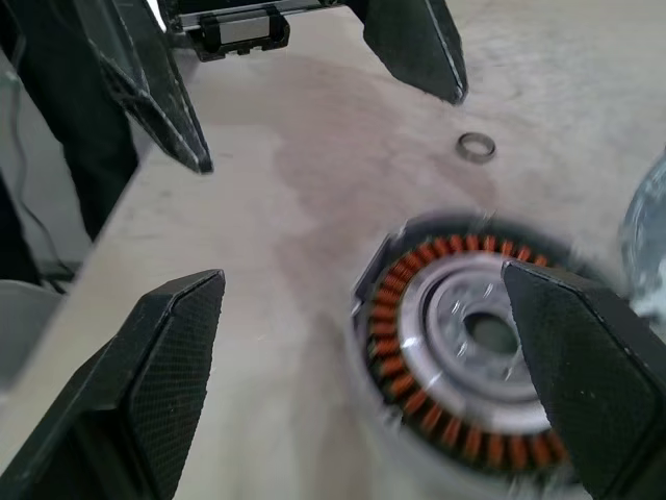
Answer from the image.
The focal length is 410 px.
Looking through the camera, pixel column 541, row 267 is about 9.5 cm away.
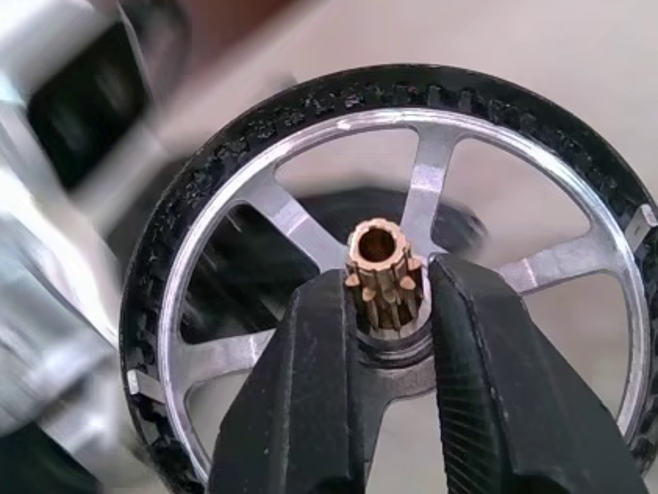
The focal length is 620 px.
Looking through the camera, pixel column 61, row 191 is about 15.2 cm away.
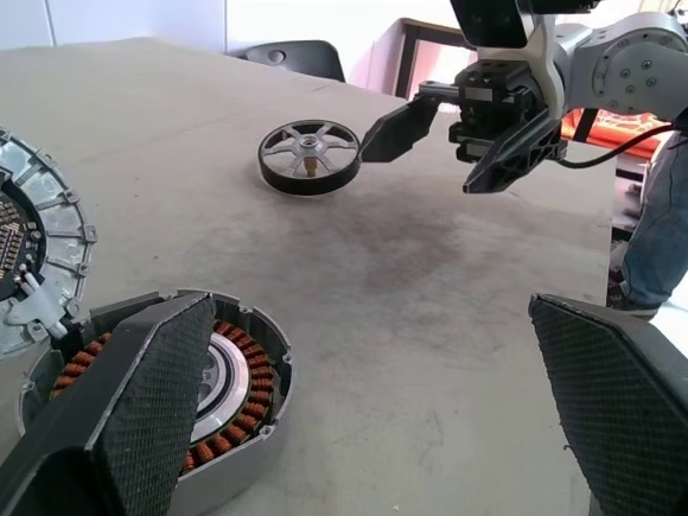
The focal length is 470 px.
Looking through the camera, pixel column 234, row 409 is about 16.0 cm away.
